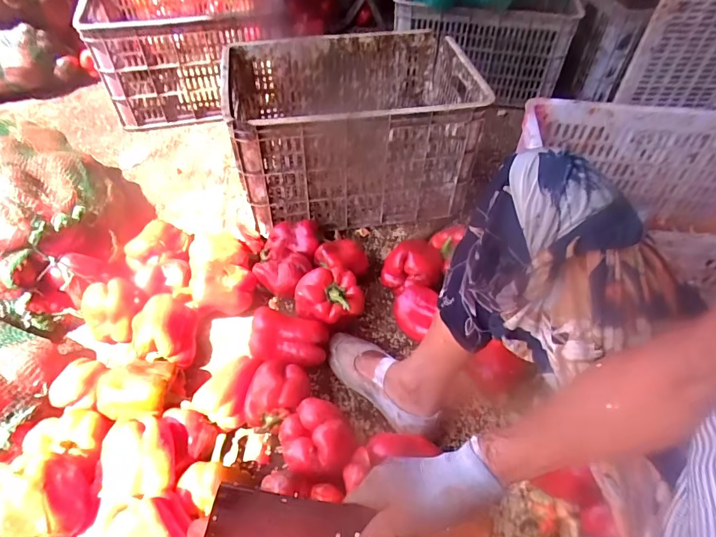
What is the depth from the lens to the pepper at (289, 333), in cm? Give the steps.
Opposite edges: (251, 329), (328, 341)
Physical span parallel to the image plane ~ 13.1 cm
Apparent span = sqrt((328 - 251)**2 + (341 - 329)**2) = 78 px
Focal length ~ 450 px
Distance from the camera = focal length * physical span / apparent span = 450 * 13.1 / 78 = 75.6 cm
